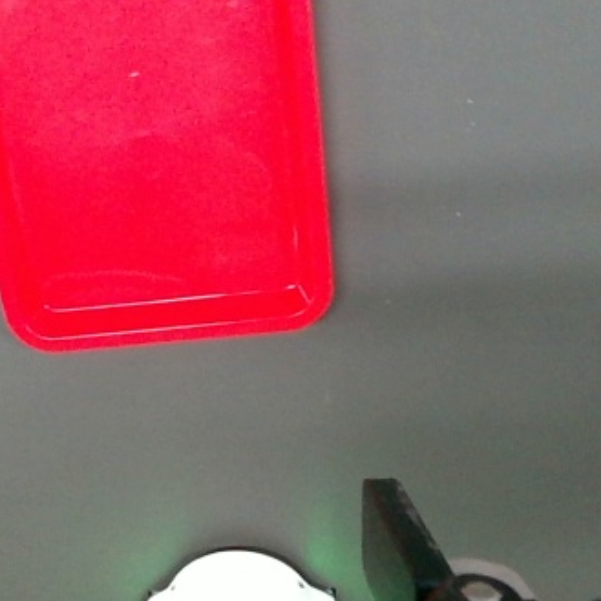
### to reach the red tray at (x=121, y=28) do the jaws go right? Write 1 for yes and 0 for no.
0

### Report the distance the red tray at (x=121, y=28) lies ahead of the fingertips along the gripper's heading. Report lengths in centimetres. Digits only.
37.1

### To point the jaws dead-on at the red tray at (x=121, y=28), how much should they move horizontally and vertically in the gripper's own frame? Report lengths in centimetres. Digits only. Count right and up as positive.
-5.0, 20.0

